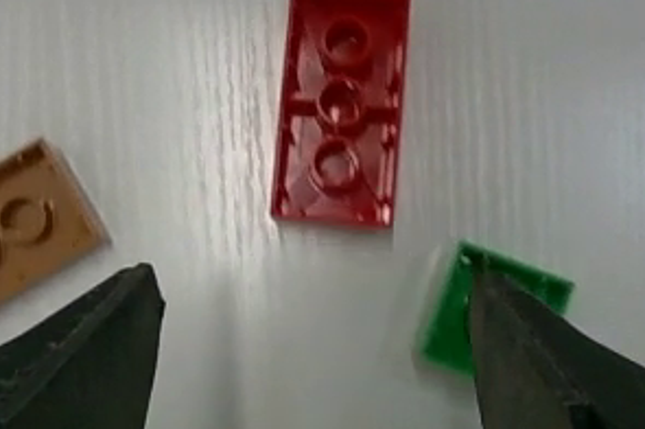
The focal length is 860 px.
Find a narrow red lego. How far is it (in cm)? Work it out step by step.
Location: (348, 27)
Endpoints: (281, 96), (400, 108)
Span in the image = √((400 − 281)² + (108 − 96)²) = 120 px
Physical span ≈ 3.1 cm
Depth = focal length × physical span ÷ span in the image = 860 × 3.1 ÷ 120 = 22.2 cm
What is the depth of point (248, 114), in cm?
24.2
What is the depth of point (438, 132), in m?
0.244
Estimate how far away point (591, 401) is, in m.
0.088
